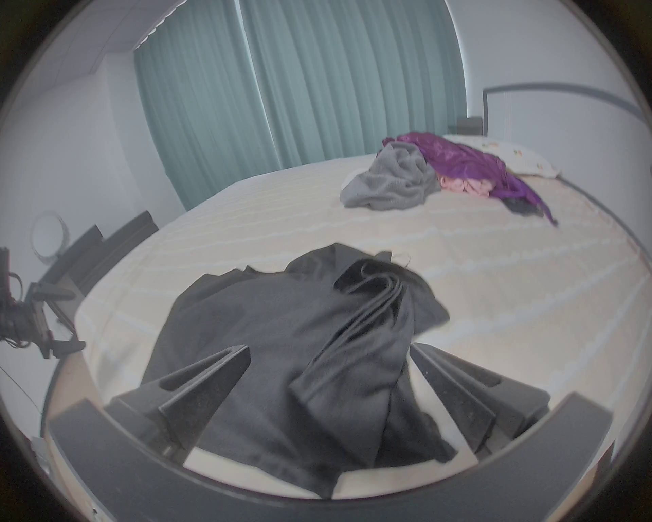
how much behind pixel [364, 396] is pixel [265, 166]
(in m) Roughly is fine. Answer in a sentence. The depth of pixel [265, 166] minus the depth of pixel [364, 396] comes out to 1.43 metres.
What's the as-the-crow-flies distance from pixel [474, 171] to pixel [226, 345], in m? Roughly is fine. Answer in a sentence. The direct distance between pixel [474, 171] and pixel [226, 345] works out to 0.56 metres.
I want the one farther from the camera, pixel [474, 171] or pixel [323, 103]. Answer in a sentence. For pixel [474, 171] versus pixel [323, 103], the deeper object is pixel [323, 103].
